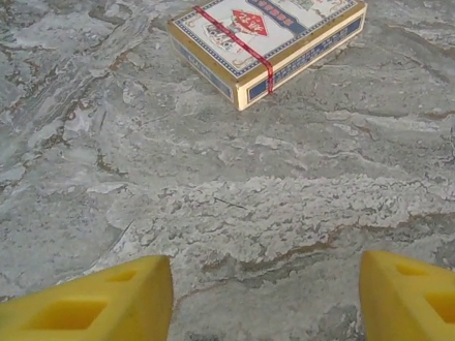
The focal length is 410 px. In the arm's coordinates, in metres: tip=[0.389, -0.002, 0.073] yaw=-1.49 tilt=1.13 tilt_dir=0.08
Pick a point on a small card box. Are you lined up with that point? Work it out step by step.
Small card box: pixel (267, 32)
Where the gripper would land, going straight down: (267, 329)
Offset right in the image: about 0.003 m
Offset up in the image: about 0.127 m
Image right, in the arm's axes = (cos(yaw), sin(yaw)) = (cos(-1.49), sin(-1.49)) = (0.081, -0.997)
Image up, in the arm's axes = (-sin(yaw), cos(yaw)) = (0.997, 0.081)
Move = offset right * image right + offset up * image up = 0.003 * (0.081, -0.997) + 0.127 * (0.997, 0.081) = (0.127, 0.007) m
New position = tip + move = (0.389, -0.002) + (0.127, 0.007) = (0.516, 0.005) m
Length of the move = sqrt(0.127^2 + 0.007^2) = 0.127 m
Lined up (within 0.02 m)? 0.127 >= 0.02, so no
